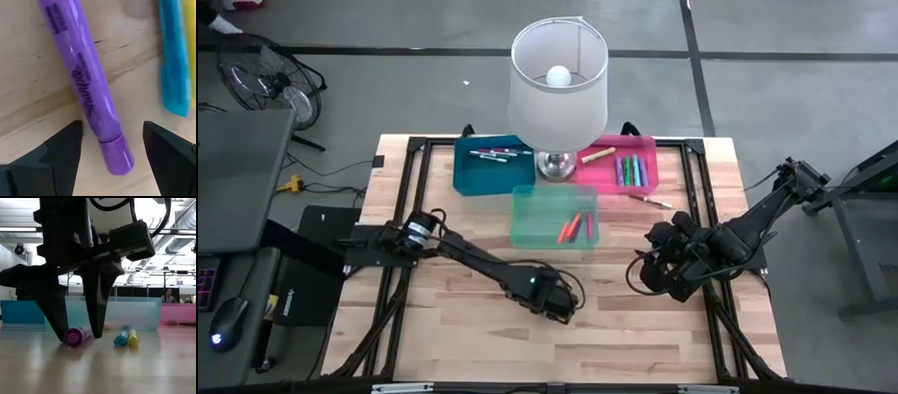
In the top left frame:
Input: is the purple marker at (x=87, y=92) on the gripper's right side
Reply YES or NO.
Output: NO
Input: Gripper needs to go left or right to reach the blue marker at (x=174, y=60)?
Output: right
